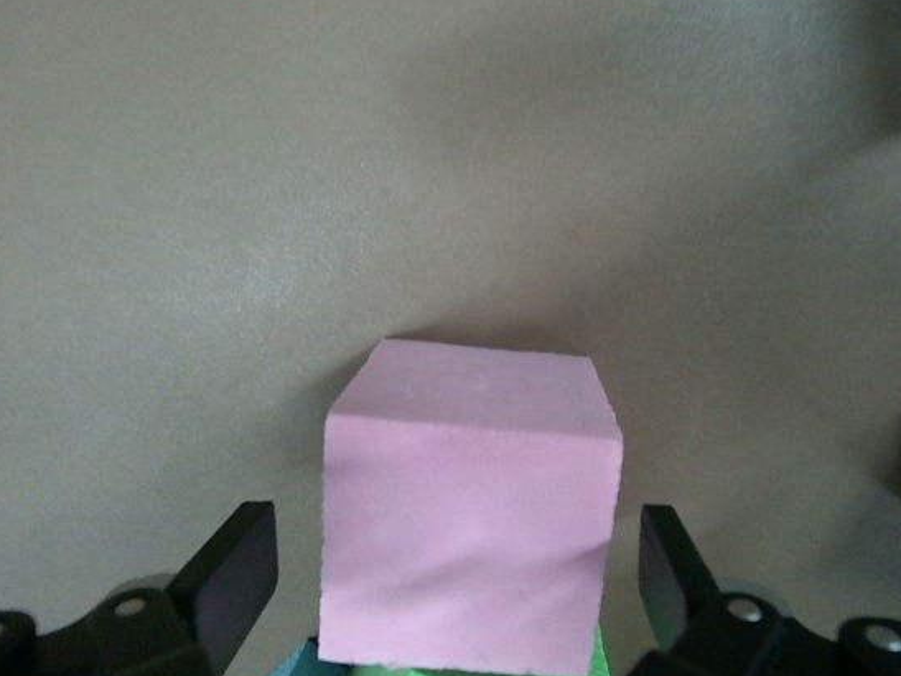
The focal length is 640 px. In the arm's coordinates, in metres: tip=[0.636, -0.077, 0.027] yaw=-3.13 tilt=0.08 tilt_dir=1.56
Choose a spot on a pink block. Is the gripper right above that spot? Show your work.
Pink block: pixel (468, 523)
Where the gripper would land: (457, 547)
Error right in the image ≈ 0.004 m
Error up in the image ≈ 0.021 m
Image right, in the arm's axes = (cos(yaw), sin(yaw)) = (cos(-3.13), sin(-3.13)) = (-1.000, -0.012)
Image up, in the arm's axes = (-sin(yaw), cos(yaw)) = (0.012, -1.000)
Move = error right · image right + error up · image up = 0.004 · (-1.000, -0.012) + 0.021 · (0.012, -1.000) = (-0.004, -0.021) m
New position = tip + move = (0.636, -0.077) + (-0.004, -0.021) = (0.632, -0.098) m
Length of the move = √((-0.004)² + (-0.021)²) = 0.021 m
Lined up (within 0.02 m)? 0.021 ≥ 0.02, so no
